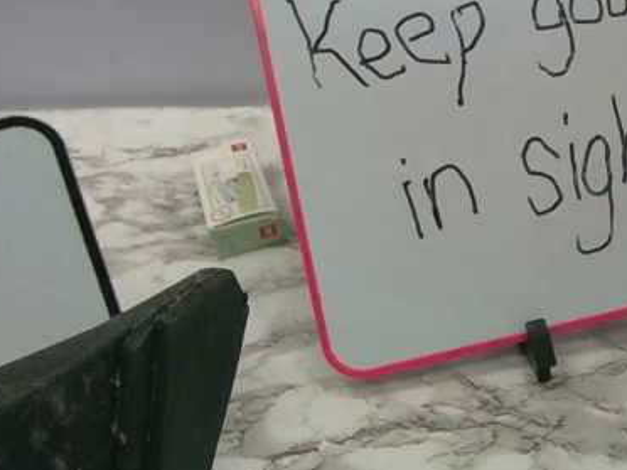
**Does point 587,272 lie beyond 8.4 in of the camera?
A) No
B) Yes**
B

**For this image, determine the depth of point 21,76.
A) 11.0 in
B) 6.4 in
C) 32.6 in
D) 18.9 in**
C

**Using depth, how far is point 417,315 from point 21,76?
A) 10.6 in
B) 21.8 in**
B

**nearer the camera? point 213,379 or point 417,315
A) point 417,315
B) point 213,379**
B

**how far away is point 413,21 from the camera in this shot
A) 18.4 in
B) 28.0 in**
A

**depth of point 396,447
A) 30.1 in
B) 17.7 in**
B

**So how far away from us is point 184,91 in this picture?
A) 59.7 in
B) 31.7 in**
B

